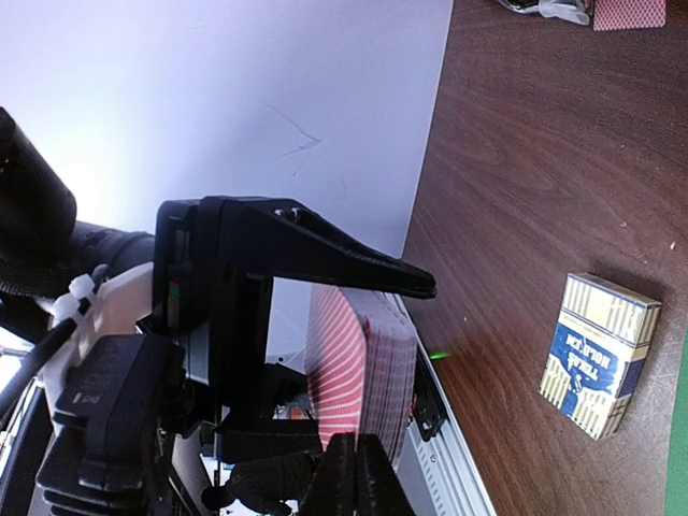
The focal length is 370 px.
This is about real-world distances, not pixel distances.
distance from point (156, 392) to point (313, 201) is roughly 19.8 inches
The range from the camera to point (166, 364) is 3.1 inches.
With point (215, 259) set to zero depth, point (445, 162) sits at 12.2 inches.
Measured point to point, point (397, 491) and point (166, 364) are 2.4 inches apart.
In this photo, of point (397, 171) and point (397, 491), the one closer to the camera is point (397, 491).
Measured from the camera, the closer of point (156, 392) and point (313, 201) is point (156, 392).
